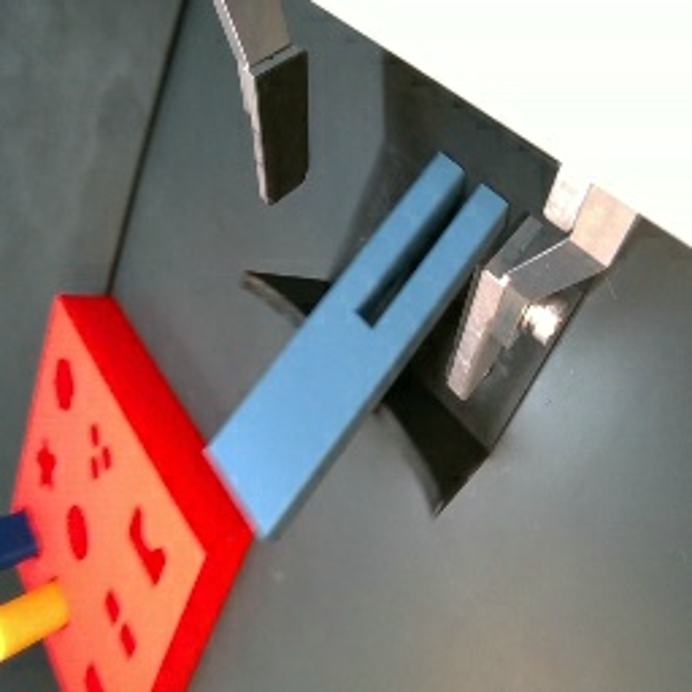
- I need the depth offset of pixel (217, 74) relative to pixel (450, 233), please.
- 0.125 m.
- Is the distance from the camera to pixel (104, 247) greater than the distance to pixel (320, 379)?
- Yes.
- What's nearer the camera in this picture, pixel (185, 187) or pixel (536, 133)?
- Pixel (536, 133).
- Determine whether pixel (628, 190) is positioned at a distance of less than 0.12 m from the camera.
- Yes.
